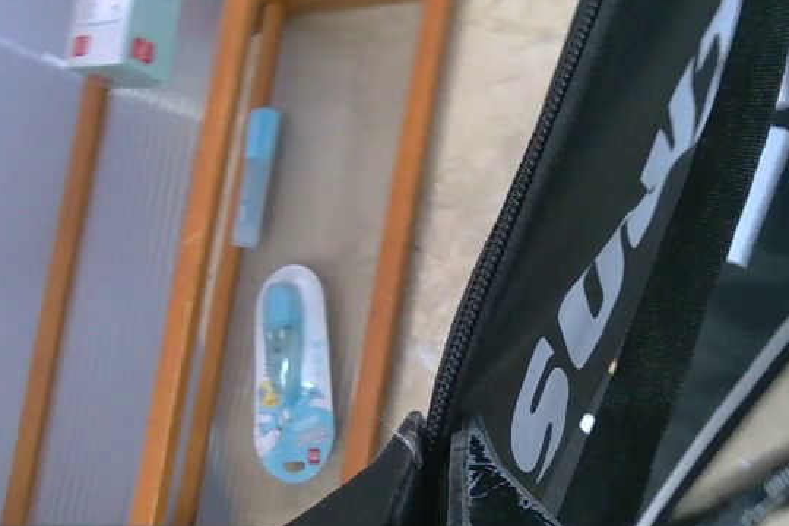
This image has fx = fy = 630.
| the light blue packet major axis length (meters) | 0.170 |
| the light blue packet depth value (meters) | 0.485 |
